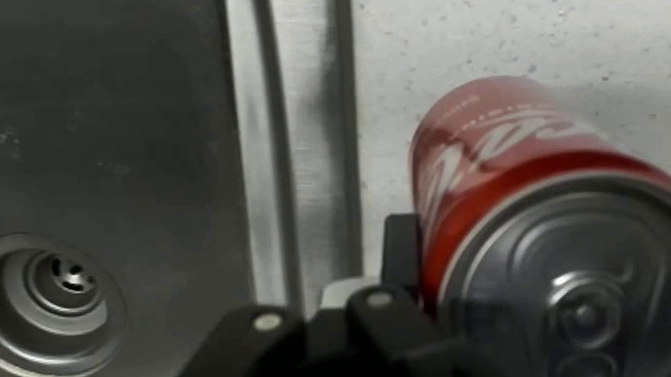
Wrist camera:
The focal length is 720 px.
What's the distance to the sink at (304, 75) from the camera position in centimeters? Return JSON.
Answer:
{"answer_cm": 30.1}
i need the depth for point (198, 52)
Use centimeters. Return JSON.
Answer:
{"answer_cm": 41.7}
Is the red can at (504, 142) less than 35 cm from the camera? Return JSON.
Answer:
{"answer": true}
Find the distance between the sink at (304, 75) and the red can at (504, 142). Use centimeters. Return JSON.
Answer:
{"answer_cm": 16.4}
